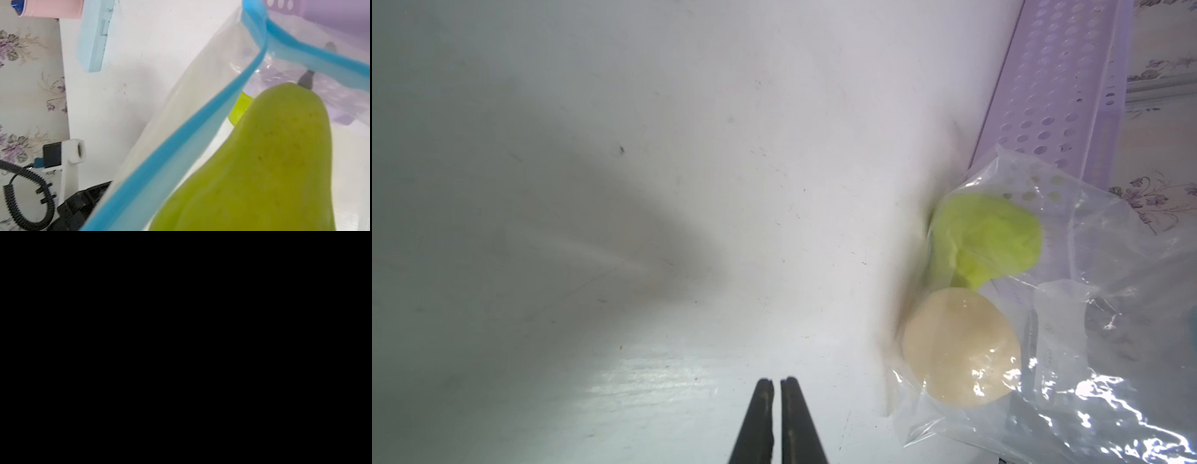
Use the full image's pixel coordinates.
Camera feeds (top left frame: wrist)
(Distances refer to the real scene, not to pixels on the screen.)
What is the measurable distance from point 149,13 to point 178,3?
0.249ft

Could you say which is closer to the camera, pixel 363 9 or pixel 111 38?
pixel 363 9

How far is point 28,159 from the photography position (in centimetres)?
83.8

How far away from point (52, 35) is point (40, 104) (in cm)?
17.2

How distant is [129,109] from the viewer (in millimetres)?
560

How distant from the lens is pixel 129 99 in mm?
560

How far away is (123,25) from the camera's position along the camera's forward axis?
0.54m

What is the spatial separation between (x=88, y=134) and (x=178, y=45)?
375 mm

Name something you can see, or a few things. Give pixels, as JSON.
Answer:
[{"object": "pear", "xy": [255, 168]}]

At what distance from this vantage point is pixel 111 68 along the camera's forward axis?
599 mm

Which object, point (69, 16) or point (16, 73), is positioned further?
point (16, 73)

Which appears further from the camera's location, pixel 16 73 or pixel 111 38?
pixel 16 73

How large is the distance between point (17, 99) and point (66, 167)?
18.55 inches

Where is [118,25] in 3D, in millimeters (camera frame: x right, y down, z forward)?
(-118, -156, 558)

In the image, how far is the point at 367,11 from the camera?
224 millimetres

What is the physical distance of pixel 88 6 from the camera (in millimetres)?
593

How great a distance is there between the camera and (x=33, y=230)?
0.41 metres

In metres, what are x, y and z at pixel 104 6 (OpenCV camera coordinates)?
(-0.144, -0.191, 0.563)
